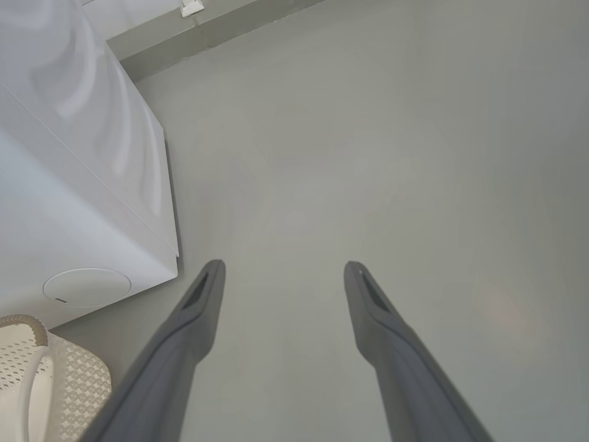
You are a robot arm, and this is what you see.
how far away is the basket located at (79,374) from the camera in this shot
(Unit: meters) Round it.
Approximately 0.33 m.

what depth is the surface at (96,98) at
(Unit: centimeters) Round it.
Approximately 39 cm.

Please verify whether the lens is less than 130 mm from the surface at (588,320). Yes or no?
No.

